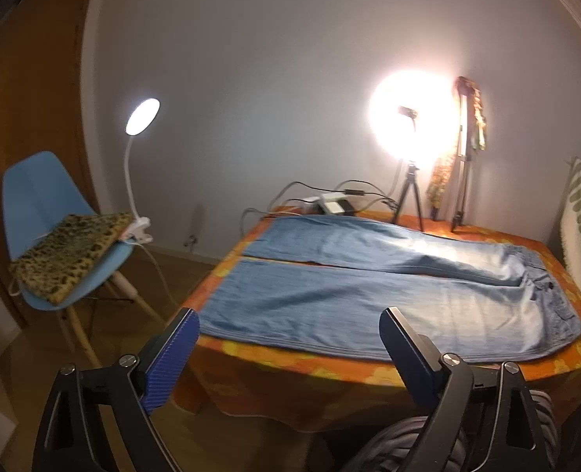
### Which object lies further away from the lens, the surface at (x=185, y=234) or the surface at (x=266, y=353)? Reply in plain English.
I think the surface at (x=185, y=234).

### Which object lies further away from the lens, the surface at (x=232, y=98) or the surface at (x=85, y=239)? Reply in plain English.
I think the surface at (x=232, y=98).

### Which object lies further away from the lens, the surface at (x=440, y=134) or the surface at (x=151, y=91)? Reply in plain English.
I think the surface at (x=151, y=91).

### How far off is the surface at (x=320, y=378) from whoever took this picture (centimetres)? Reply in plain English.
28.6 cm or so.

